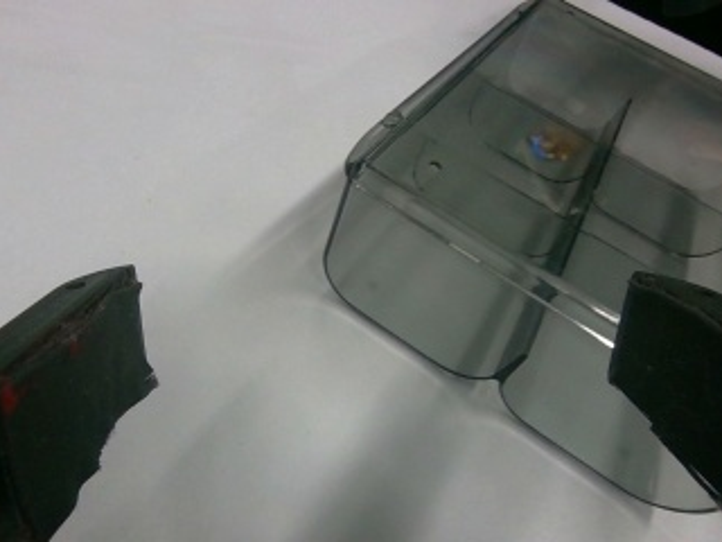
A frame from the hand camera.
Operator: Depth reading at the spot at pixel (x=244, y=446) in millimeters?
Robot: 118
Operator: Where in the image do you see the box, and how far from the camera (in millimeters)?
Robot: (x=556, y=204), 214 mm
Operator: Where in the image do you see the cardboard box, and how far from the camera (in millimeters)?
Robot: No cardboard box in this image.
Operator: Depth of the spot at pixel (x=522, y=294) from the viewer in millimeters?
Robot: 117
